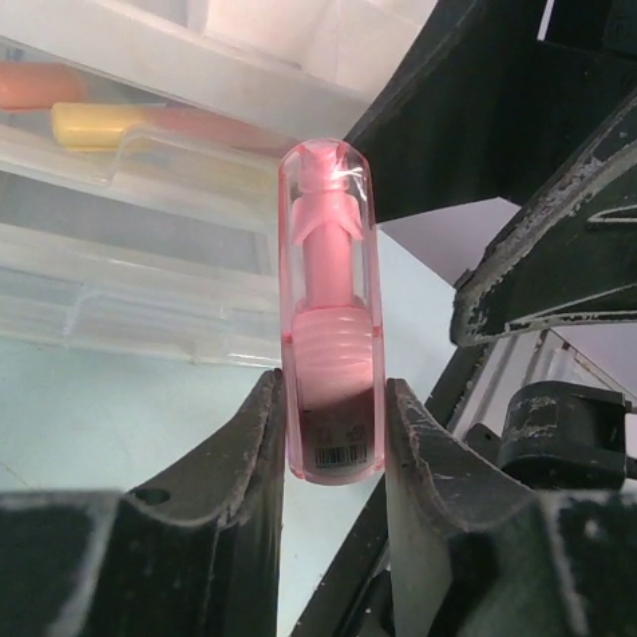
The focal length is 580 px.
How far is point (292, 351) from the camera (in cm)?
13.2
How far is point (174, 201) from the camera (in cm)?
30.1
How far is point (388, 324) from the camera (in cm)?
53.5
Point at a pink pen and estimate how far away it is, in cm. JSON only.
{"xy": [329, 257], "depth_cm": 12.6}
